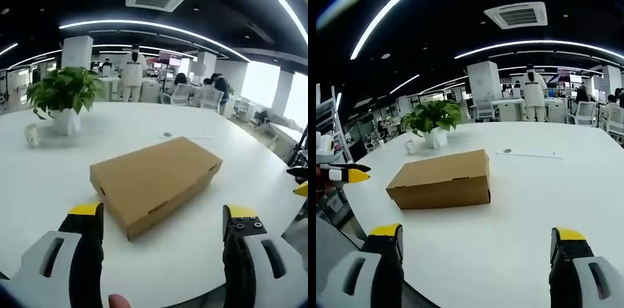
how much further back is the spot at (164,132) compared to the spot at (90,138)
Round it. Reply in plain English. Depth difference is 13 cm.
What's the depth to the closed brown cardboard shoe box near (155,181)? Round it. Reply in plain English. Close to 25 cm.
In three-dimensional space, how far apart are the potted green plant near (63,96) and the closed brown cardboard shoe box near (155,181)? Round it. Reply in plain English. Just about 46 cm.
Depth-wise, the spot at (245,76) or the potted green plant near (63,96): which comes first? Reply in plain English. The potted green plant near (63,96) is nearer the lens.
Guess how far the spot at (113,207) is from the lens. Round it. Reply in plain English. Close to 20 cm.
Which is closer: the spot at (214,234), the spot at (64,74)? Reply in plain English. It's the spot at (214,234).
